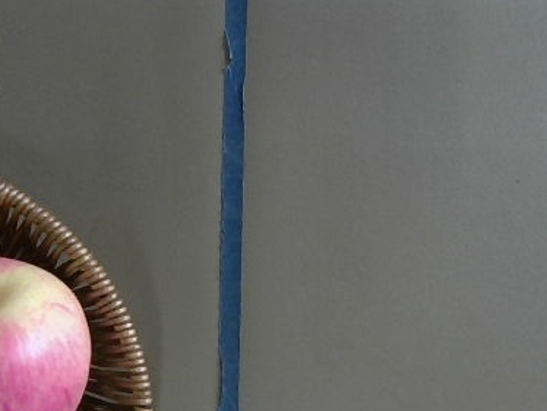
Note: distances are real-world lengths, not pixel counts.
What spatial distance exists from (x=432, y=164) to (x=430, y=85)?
0.122 feet

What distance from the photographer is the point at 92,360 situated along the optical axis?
0.28 meters

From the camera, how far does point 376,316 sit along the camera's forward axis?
1.056 ft

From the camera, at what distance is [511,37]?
0.32 meters

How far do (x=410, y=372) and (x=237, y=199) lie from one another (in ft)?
0.38

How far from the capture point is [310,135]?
0.32m

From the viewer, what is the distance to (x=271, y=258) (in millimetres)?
318

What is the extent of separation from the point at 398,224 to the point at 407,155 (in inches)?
1.29

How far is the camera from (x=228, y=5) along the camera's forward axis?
31.5 cm

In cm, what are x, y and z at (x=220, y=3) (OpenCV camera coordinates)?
(-2.5, -9.3, 31.5)

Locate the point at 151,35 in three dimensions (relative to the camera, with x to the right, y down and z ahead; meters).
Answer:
(-0.056, -0.078, 0.313)

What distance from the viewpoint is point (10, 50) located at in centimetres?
30.9

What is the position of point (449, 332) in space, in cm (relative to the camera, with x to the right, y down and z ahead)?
(8.4, 6.1, 32.4)

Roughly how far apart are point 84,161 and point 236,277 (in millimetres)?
89

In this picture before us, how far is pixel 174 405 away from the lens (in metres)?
0.32

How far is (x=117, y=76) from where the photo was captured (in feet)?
1.02

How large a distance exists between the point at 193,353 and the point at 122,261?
5.5 centimetres

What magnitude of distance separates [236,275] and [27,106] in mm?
124
